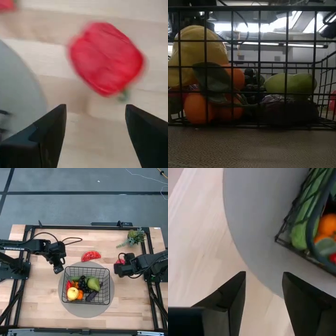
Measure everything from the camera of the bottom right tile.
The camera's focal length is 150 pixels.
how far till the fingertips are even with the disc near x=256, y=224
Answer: Approx. 4.9 in.
